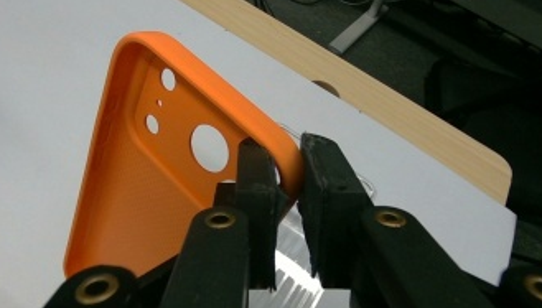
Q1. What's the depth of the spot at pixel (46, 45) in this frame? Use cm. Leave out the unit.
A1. 38

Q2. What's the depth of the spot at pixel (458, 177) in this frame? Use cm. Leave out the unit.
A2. 40

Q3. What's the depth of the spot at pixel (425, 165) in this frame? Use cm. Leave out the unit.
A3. 40

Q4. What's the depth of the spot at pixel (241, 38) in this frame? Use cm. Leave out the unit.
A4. 46

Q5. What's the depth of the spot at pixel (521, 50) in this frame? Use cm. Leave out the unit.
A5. 180

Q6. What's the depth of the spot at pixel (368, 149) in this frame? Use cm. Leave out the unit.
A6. 40

